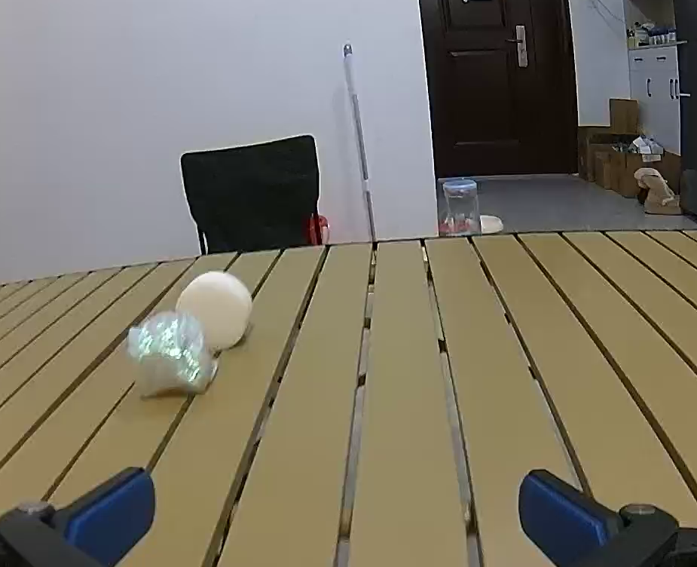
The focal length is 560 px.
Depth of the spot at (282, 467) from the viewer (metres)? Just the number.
0.291
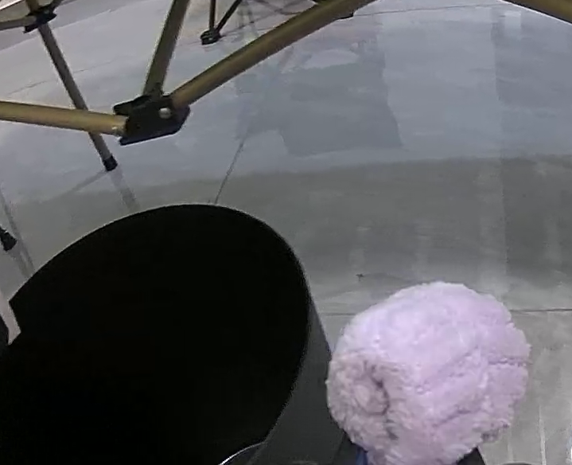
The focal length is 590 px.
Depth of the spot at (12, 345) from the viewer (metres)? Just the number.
0.343
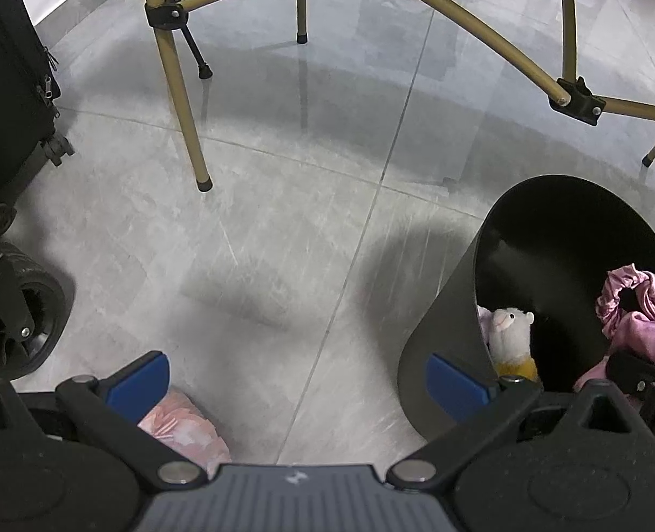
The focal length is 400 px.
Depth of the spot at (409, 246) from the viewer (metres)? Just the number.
0.560
